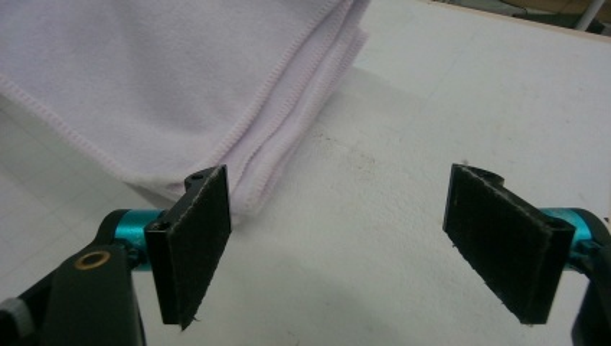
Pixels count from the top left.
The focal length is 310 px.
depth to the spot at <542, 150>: 21 cm
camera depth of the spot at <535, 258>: 7 cm
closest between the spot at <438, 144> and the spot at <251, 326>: The spot at <251, 326>
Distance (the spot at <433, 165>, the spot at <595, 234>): 13 cm
